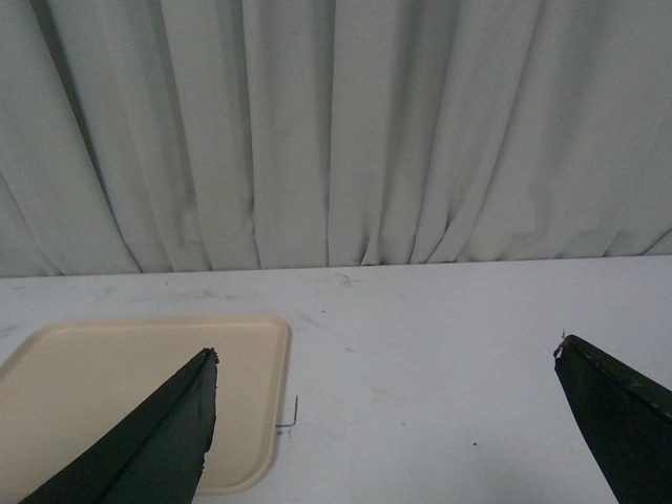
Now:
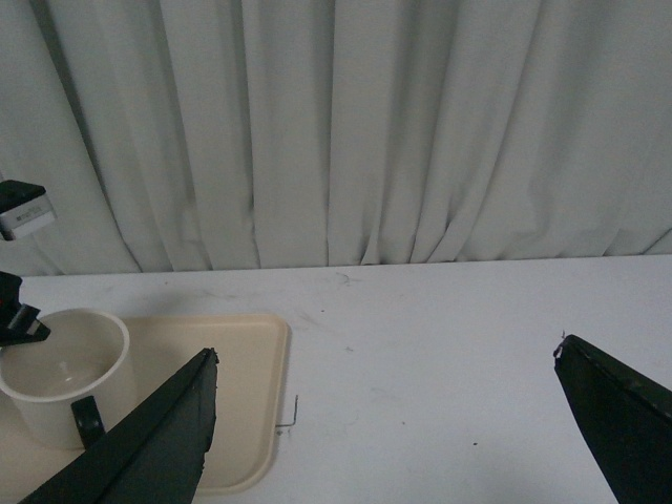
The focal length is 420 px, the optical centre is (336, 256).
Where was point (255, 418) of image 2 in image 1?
[256, 418]
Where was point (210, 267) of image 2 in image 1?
[210, 267]
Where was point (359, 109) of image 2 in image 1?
[359, 110]
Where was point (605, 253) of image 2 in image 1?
[604, 254]
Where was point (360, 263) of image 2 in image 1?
[360, 263]
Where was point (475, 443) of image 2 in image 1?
[475, 443]
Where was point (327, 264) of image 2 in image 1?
[327, 264]
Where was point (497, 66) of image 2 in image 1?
[497, 67]
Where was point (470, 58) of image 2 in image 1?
[470, 59]
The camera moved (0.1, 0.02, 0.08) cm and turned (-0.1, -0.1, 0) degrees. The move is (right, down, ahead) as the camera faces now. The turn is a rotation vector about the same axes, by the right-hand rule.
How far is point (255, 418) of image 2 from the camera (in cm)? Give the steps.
Same point in image 1: (256, 418)
Lens distortion: small
Corrected for the turn = (256, 418) rotated by (0.1, 0.1, 0) degrees = (257, 417)
Parallax in x = 257 − 255 = 2 px, too small to triangulate
Depth ≈ 39.3 cm
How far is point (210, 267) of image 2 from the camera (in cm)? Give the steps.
Same point in image 1: (210, 267)
Lens distortion: small
Corrected for the turn = (210, 267) rotated by (0.1, 0.1, 0) degrees = (211, 266)
Parallax in x = 211 − 210 = 1 px, too small to triangulate
Depth ≈ 60.8 cm
